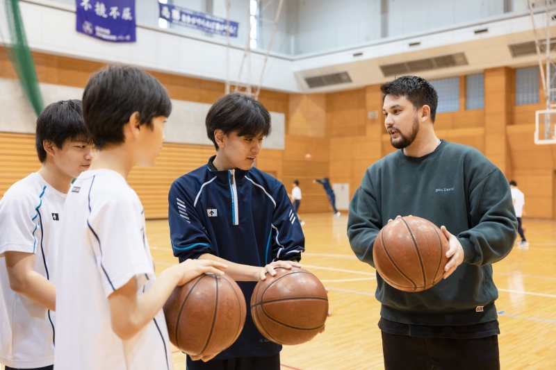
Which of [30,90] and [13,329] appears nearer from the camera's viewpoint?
[13,329]

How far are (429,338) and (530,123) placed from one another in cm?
2010

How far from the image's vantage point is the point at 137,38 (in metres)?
18.4

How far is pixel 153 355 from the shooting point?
1519 mm

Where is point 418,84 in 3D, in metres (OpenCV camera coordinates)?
(0.77, -0.55, 2.71)

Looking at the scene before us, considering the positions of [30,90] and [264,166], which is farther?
[264,166]

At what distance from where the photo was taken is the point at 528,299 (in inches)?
266

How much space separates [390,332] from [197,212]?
1.22 meters

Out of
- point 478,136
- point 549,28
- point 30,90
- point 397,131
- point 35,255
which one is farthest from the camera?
point 478,136

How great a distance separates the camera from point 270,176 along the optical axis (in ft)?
8.42

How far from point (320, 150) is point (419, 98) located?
23092 millimetres

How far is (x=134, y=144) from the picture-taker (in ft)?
5.18

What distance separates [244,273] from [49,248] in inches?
33.9

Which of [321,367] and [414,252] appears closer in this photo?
[414,252]

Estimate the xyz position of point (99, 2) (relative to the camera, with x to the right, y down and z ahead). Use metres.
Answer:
(-6.16, -6.29, 17.00)

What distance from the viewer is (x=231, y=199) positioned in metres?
2.41

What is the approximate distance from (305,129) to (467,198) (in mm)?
23493

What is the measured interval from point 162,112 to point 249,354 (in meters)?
1.29

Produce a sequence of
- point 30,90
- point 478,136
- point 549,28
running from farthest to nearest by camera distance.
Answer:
point 478,136
point 549,28
point 30,90

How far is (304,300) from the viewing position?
2.10m

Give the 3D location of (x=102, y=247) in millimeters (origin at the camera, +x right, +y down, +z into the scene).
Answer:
(-505, 180, 1422)

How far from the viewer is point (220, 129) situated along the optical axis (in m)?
2.43

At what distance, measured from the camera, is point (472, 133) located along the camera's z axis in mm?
20750
